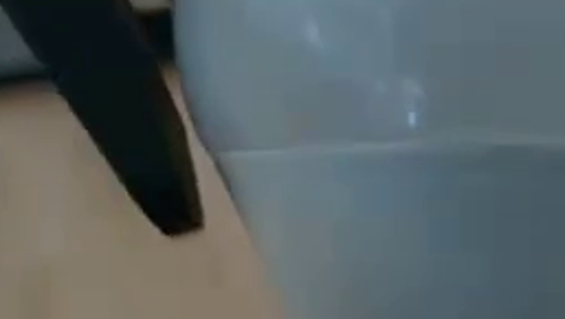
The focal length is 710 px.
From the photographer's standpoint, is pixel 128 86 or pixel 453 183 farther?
pixel 128 86

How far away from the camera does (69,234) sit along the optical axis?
16.86 inches

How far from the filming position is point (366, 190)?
0.188 feet

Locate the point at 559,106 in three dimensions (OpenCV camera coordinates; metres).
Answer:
(0.021, -0.004, 0.052)

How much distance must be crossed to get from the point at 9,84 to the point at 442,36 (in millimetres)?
553

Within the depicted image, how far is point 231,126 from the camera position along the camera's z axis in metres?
0.064

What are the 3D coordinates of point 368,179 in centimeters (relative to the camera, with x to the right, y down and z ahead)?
(0.7, 0.2, 5.7)

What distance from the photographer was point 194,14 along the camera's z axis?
0.217 ft

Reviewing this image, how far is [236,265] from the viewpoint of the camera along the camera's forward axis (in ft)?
1.294

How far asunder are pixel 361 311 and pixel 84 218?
0.396 metres

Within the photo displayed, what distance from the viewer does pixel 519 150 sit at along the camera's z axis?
0.053 metres

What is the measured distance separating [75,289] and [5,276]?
43 mm

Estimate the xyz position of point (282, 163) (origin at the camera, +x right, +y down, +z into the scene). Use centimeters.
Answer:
(0.0, 0.0, 6.2)

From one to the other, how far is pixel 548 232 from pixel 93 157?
45.3cm

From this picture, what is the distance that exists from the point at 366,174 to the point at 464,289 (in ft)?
0.041

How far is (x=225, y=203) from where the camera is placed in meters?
0.437

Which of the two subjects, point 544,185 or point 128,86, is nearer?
point 544,185

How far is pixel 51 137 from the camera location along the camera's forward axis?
1.664 feet

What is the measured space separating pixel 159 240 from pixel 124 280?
33 millimetres

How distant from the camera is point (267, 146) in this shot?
0.062m
